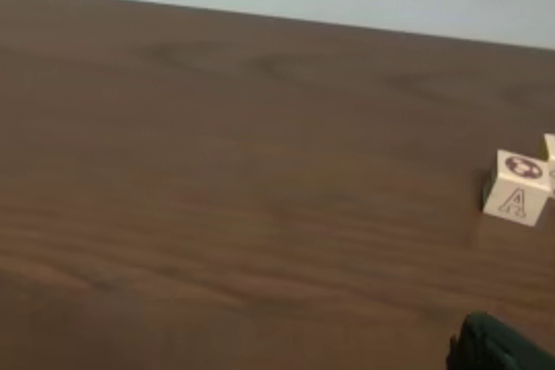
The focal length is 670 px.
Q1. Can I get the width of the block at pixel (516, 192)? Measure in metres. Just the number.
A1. 0.031

